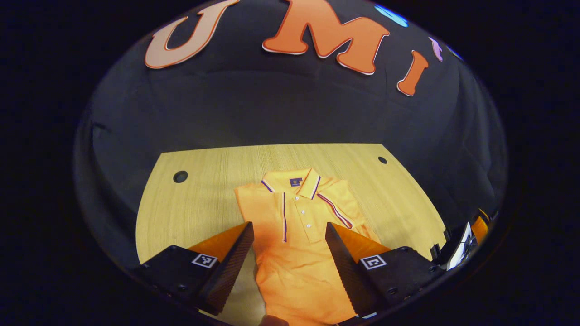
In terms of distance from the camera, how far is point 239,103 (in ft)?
1.219

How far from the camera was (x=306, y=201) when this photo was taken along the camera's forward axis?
1.279 ft

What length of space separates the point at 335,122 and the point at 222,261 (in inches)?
22.46

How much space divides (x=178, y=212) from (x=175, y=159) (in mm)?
263

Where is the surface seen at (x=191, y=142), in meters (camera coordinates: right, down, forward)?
(-0.371, -0.101, 0.446)

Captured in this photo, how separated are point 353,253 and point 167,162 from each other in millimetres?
630

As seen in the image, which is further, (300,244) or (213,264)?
(300,244)

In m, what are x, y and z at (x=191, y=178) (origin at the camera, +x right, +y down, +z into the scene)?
(-0.324, 0.043, 0.394)

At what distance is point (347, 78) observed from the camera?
1.134ft

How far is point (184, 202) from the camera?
1.062ft

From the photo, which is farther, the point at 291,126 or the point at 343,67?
the point at 291,126

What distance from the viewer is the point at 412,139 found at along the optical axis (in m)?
0.688

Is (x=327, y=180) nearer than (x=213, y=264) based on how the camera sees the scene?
No

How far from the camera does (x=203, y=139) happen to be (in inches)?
17.75

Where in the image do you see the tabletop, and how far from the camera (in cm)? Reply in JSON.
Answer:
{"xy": [199, 199], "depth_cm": 34.5}

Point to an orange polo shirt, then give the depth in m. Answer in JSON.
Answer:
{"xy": [299, 235], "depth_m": 0.312}

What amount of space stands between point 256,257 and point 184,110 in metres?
0.502

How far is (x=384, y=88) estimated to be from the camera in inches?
15.16

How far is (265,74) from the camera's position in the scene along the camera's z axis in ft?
1.030
